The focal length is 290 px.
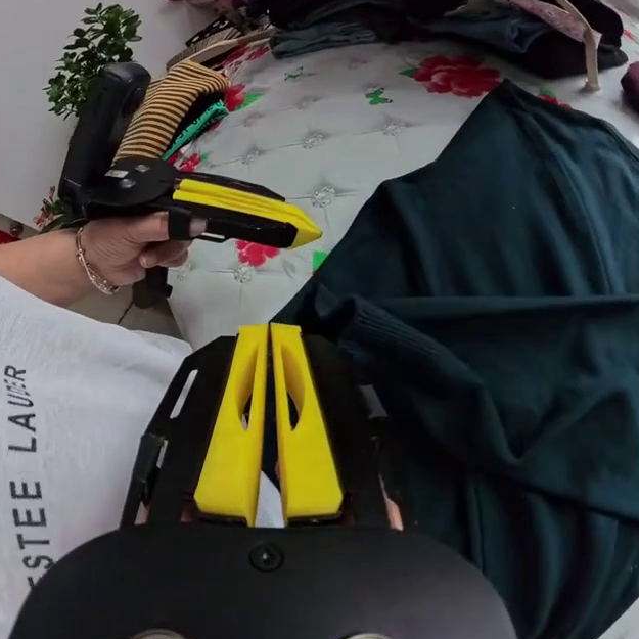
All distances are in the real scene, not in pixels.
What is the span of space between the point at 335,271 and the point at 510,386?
0.203 meters

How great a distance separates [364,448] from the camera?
7.1 centimetres

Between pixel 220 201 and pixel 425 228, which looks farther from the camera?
pixel 425 228

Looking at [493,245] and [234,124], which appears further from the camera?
[234,124]

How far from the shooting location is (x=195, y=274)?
1.315 ft

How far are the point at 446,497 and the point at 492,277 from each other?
0.630 ft

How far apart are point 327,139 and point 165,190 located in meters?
0.327

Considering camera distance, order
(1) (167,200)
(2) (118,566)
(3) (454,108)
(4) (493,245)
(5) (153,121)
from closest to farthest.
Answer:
(2) (118,566), (1) (167,200), (4) (493,245), (3) (454,108), (5) (153,121)

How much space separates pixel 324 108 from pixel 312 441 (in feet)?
1.745

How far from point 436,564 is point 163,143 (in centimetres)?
73.3

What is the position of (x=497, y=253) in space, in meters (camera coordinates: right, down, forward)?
(0.169, -0.062, 0.246)

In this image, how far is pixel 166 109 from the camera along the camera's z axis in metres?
0.478

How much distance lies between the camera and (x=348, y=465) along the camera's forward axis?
0.067 metres

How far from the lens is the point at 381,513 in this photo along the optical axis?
0.186 ft

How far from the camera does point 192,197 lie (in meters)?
0.167

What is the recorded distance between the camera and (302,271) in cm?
33.7

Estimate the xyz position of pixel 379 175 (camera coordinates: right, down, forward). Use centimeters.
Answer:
(8.2, -18.0, 34.1)

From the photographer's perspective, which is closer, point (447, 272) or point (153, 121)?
point (447, 272)

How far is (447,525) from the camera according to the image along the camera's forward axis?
0.197 meters

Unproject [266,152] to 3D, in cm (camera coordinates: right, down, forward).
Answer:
(-8.0, -28.7, 44.4)

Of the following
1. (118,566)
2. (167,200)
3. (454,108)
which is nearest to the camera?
(118,566)

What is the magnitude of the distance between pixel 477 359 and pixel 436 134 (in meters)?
0.292

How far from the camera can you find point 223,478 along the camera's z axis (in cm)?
5.9
